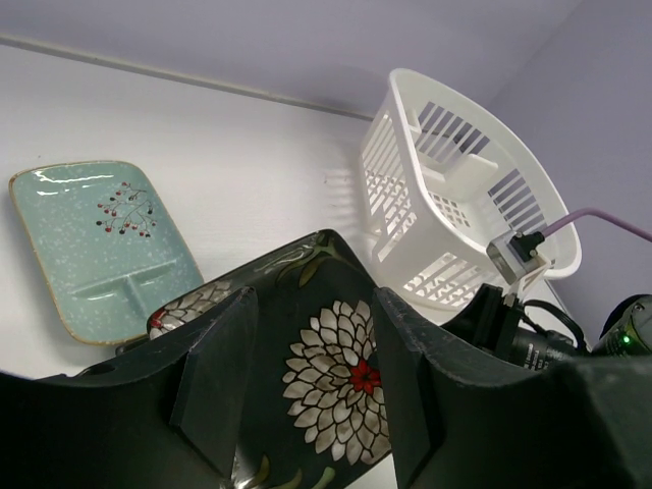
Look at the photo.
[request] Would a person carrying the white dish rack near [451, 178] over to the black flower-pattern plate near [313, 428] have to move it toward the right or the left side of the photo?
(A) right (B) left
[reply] B
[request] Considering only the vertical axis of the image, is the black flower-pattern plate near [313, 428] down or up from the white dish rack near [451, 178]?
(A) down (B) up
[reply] A
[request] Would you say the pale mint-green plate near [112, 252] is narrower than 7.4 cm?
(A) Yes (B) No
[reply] B
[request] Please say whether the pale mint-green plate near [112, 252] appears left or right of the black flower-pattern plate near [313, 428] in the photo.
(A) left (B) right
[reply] A
